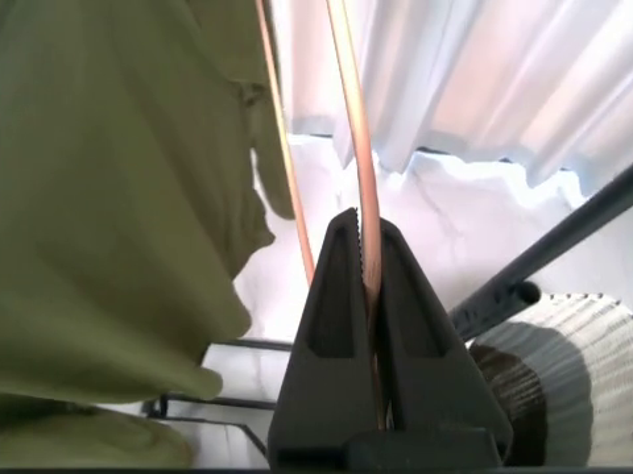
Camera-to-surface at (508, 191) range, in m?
1.354 m
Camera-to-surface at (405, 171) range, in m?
1.355 m
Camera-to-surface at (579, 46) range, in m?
0.938 m
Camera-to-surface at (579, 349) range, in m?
0.847 m
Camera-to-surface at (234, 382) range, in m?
1.051 m
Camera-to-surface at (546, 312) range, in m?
0.804 m
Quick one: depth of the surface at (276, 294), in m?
1.163 m
